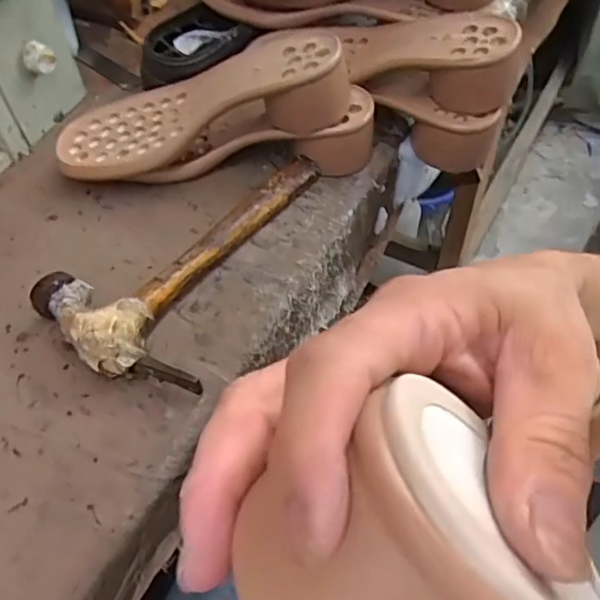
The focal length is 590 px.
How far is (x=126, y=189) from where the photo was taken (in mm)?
506

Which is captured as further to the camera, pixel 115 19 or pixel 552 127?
pixel 552 127

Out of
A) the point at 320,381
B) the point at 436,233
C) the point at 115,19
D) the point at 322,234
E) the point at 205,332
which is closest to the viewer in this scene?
the point at 320,381

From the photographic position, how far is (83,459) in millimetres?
371

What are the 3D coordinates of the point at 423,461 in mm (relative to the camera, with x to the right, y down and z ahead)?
(25, 33, 120)

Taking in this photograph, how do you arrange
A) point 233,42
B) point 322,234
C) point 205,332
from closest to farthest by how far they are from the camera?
point 205,332
point 322,234
point 233,42

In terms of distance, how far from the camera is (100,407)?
0.392 m

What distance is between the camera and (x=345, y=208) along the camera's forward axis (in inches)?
19.16

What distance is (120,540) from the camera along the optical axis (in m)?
0.346

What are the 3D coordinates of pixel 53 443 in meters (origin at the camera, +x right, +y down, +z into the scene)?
(-0.158, 0.092, 0.379)

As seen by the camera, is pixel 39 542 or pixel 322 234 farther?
pixel 322 234

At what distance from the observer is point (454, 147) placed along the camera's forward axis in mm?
493

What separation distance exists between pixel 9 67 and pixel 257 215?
0.859 ft

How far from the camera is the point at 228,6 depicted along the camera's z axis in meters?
0.587

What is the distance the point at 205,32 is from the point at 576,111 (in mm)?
1236

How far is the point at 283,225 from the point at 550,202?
111.9 centimetres

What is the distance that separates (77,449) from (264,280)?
6.88 inches

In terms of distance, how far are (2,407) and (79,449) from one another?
0.067 meters

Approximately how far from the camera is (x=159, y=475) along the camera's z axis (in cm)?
36.5

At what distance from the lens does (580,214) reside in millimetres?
1358

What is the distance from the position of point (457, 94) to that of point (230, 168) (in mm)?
196

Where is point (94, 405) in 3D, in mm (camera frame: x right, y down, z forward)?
(-137, 70, 393)

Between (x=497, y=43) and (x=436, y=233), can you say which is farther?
(x=436, y=233)
